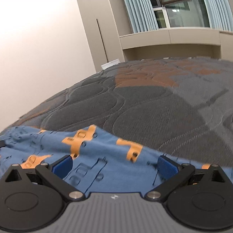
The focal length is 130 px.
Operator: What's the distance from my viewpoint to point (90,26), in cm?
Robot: Along the camera's viewing axis, point (90,26) is 169 centimeters out.
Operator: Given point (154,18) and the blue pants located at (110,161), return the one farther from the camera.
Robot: In terms of distance to the camera, between point (154,18) and the blue pants located at (110,161) the larger belongs to point (154,18).
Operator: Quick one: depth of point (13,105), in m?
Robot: From the lens, point (13,105) is about 1.11 meters away.
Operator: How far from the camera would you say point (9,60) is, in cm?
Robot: Point (9,60) sits 98 centimeters from the camera.
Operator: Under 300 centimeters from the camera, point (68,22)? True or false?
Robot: True.
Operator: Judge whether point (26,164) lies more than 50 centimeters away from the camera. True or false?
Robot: False.
